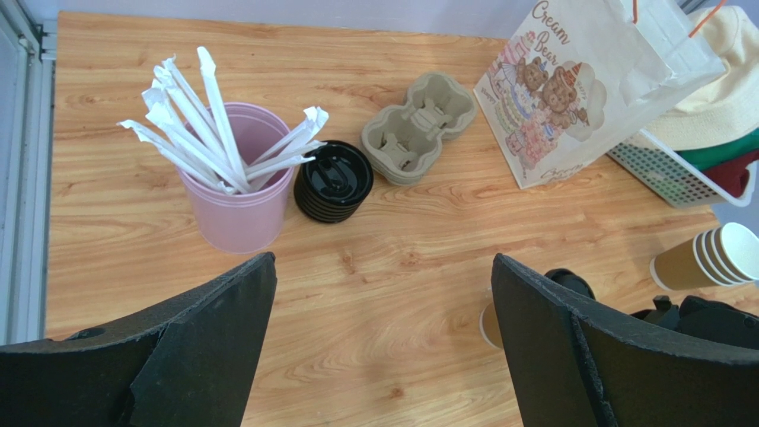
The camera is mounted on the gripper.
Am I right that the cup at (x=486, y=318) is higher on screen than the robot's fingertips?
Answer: No.
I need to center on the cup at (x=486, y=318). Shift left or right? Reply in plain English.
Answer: Right.
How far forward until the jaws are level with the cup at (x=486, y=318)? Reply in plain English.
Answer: About 14.5 cm along the axis.
